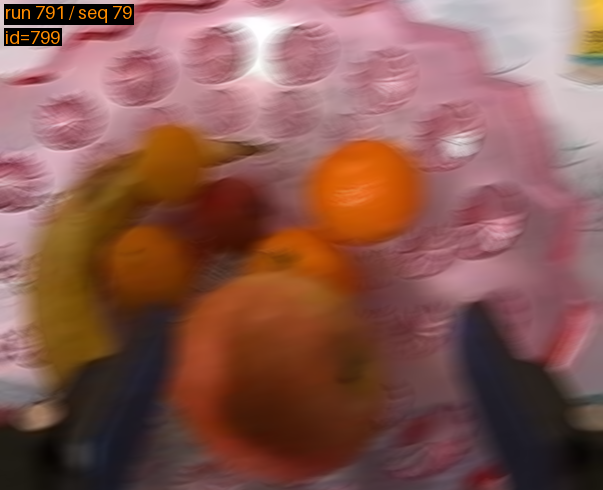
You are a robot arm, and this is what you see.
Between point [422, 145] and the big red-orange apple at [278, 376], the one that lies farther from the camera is point [422, 145].
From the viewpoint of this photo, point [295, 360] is 5.8 in away.
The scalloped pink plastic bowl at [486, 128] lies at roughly 7.9 in from the camera.
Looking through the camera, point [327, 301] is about 6.3 in away.
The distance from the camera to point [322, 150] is 10.0 in.
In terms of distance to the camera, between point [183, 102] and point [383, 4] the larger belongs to point [183, 102].
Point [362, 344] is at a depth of 6.3 in.
